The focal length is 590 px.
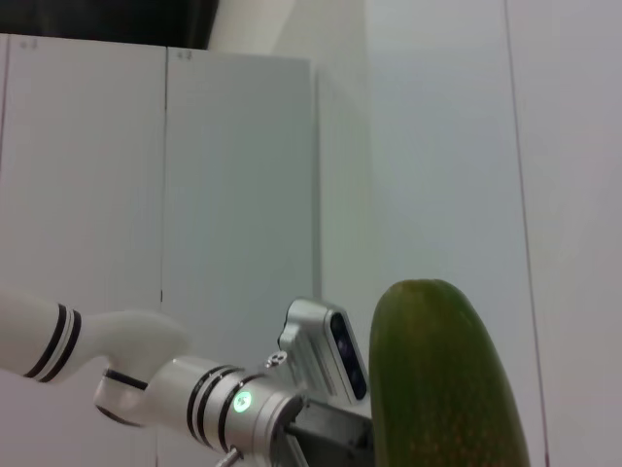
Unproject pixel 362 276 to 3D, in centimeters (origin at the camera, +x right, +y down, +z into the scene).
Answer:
(8.2, 7.5, 108.8)

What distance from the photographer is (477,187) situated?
735mm

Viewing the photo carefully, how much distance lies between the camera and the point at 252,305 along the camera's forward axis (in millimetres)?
1390

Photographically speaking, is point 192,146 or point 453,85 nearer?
point 453,85

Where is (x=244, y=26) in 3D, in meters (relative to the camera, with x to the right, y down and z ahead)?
(-0.292, -0.836, 2.357)

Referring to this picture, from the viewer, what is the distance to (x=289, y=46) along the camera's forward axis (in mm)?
1652

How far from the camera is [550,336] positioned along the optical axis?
613 mm

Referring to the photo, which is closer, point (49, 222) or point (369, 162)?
point (369, 162)

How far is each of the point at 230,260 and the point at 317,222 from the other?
0.742 ft

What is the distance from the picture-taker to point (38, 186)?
1.366 m

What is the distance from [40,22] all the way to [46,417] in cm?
384.2

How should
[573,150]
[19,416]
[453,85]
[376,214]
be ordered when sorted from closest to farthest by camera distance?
[573,150] → [453,85] → [376,214] → [19,416]

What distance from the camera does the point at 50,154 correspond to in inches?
54.48

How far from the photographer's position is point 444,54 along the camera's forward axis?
810 millimetres

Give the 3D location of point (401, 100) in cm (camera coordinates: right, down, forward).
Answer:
(13.3, -21.5, 93.1)

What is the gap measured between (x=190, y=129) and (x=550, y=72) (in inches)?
39.61

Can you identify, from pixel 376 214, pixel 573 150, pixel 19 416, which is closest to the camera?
pixel 573 150

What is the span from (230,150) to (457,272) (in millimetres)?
830

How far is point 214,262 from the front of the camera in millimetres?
1400

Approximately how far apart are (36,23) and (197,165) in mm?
3575

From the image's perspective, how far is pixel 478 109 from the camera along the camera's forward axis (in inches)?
28.95

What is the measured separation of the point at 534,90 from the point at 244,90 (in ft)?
3.172

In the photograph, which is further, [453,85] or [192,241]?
[192,241]
